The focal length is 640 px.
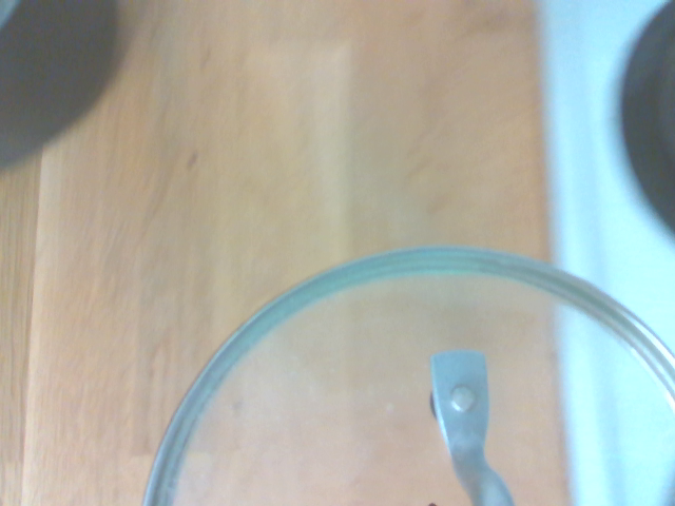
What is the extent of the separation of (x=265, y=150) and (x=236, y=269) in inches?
2.63

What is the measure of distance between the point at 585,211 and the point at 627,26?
109 millimetres

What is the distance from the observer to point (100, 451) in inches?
12.58

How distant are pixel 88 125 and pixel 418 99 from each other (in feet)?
0.59

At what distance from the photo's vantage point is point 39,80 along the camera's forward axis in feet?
1.07

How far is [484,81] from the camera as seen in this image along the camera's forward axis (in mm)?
353

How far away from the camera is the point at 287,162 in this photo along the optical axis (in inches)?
13.58

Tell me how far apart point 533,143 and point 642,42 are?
8.4 cm

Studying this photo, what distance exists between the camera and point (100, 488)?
0.32 metres

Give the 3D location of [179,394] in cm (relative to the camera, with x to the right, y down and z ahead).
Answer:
(-8.0, 7.5, 32.4)

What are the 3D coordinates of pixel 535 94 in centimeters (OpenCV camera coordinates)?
(10.7, -8.3, 35.1)

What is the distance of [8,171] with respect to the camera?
1.136 feet

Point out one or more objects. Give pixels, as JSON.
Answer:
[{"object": "lid", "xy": [349, 359]}]

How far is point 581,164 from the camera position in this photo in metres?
0.34

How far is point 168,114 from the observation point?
1.154 feet
